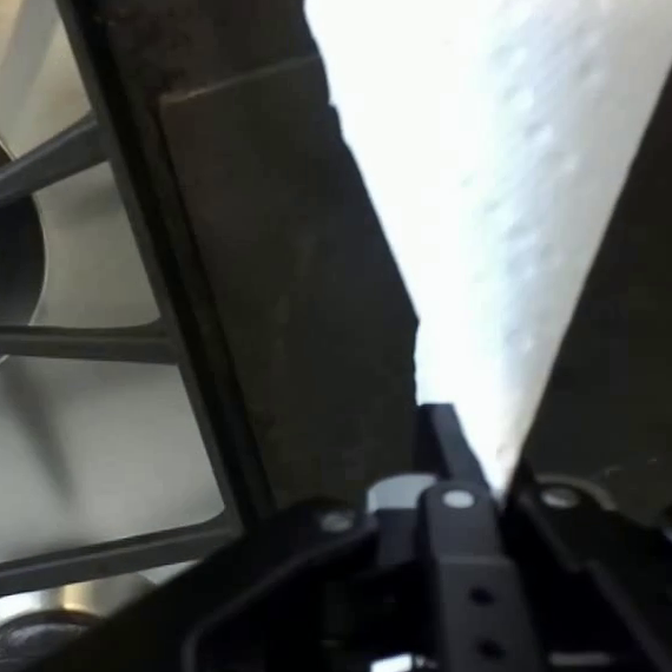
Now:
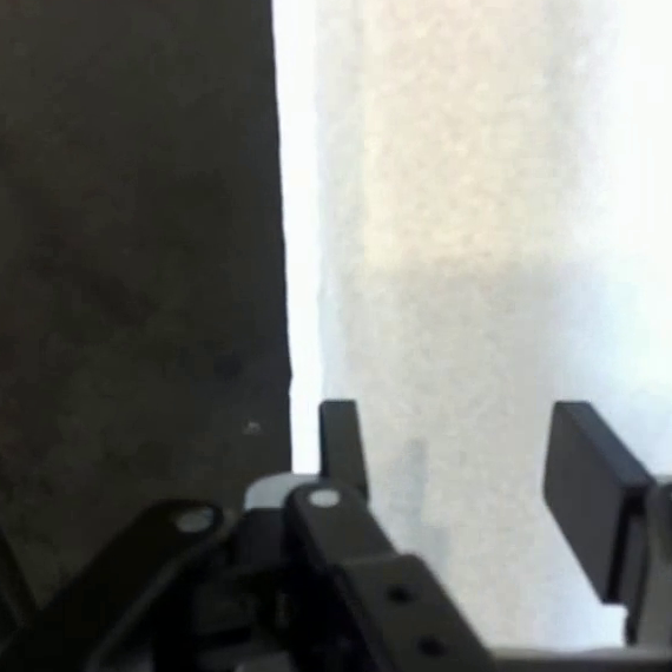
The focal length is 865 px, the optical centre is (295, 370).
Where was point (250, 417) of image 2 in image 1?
hidden
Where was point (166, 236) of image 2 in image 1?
hidden
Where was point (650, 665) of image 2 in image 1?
on the gripper
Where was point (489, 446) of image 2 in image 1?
out of view
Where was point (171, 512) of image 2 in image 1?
on the gripper
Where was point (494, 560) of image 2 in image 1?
out of view
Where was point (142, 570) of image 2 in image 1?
on the gripper
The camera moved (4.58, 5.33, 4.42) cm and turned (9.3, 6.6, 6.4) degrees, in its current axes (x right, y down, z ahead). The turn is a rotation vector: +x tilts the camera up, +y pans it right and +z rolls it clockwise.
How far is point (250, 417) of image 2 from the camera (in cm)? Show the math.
Match in image 1: hidden, so can't triangulate
Depth ≈ 22.1 cm
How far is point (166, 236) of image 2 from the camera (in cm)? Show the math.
Match in image 1: hidden, so can't triangulate
Depth ≈ 20.2 cm
